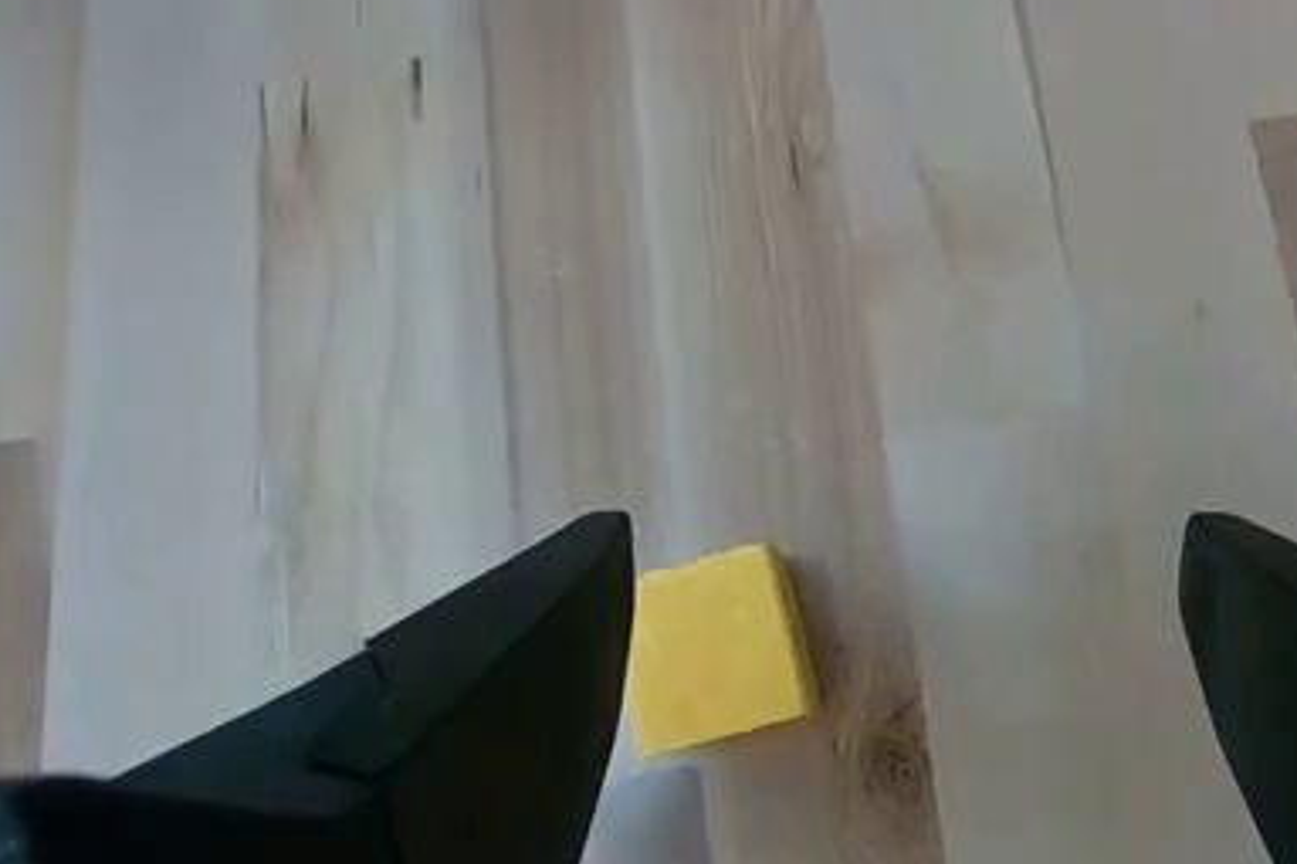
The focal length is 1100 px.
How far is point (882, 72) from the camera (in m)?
0.244
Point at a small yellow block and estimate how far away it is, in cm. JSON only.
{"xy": [719, 675], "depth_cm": 18.4}
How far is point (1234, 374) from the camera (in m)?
0.221
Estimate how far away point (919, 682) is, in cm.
21.0
